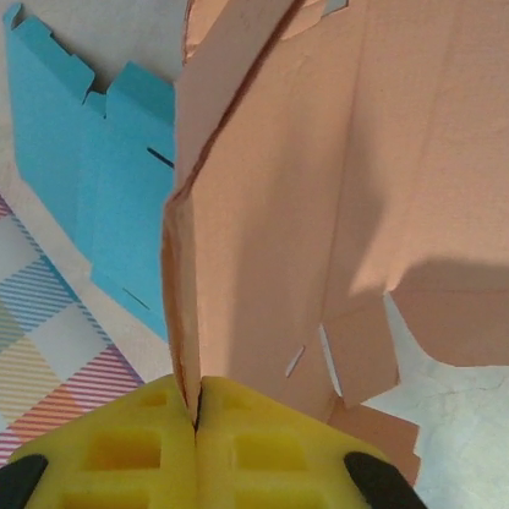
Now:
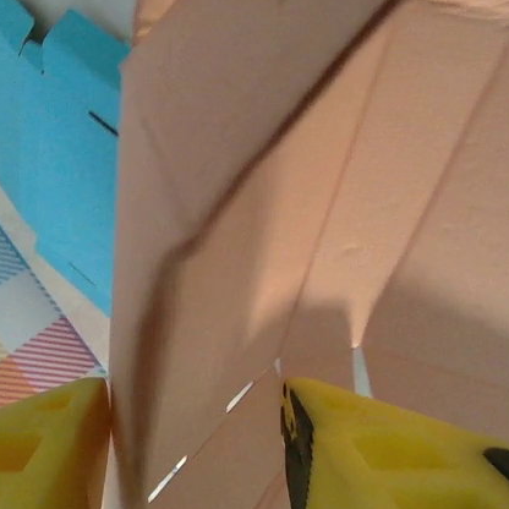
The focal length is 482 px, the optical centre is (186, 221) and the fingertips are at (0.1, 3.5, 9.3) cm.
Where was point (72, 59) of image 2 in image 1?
[132, 104]
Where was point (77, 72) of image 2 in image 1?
[137, 115]
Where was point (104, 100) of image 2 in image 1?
[161, 137]
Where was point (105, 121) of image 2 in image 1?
[162, 155]
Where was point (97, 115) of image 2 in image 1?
[155, 150]
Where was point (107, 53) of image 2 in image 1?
[161, 95]
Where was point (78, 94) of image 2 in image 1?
[138, 134]
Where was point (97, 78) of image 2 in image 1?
[154, 118]
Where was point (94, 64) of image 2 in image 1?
[151, 106]
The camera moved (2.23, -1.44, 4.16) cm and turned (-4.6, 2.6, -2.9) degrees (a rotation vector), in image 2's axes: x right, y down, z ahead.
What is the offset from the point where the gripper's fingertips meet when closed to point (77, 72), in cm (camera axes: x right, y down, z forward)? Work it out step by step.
Same point in image 1: (137, 115)
Lens distortion: small
Without the rotation = (137, 115) rotated by (4.6, -2.6, 2.9) degrees = (120, 70)
Parallax in x = 120 - 77 = 43 px
Pixels from centre = 120 - 186 = -66 px
Depth = (focal length × move right - pixels from centre × move ahead) / parallax = (482 × 2.23 - (-66) × 4.16) / 43 = (1074.86 - (-274.56)) / 43 = 1349.42 / 43 = 31.4 cm
Right of the camera = (x - centre x) × depth / focal length = (77 - 186) × 31.4 / 482 = -7.1 cm
Down from the camera = (y - centre y) × depth / focal length = (72 - 221) × 31.4 / 482 = -9.7 cm
From the fingertips = (right, down, depth) - fingertips = (-7.1, -9.7, 31.4) - (0.1, 3.5, 9.3) = (-7.2, -13.2, 22.1) cm
Between the fingers? no
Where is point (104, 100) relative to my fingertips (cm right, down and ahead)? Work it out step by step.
Same point in image 1: (161, 137)
Lens distortion: small
Without the rotation = (161, 137) rotated by (4.6, -2.6, 2.9) degrees = (144, 94)
Parallax in x = 144 - 104 = 40 px
Pixels from centre = 144 - 186 = -42 px
Depth = (focal length × move right - pixels from centre × move ahead) / parallax = (482 × 2.23 - (-42) × 4.16) / 40 = (1074.86 - (-174.72)) / 40 = 1249.58 / 40 = 31.2 cm
Right of the camera = (x - centre x) × depth / focal length = (104 - 186) × 31.2 / 482 = -5.3 cm
Down from the camera = (y - centre y) × depth / focal length = (100 - 221) × 31.2 / 482 = -7.8 cm
From the fingertips = (right, down, depth) - fingertips = (-5.3, -7.8, 31.2) - (0.1, 3.5, 9.3) = (-5.4, -11.3, 21.9) cm
Between the fingers? no
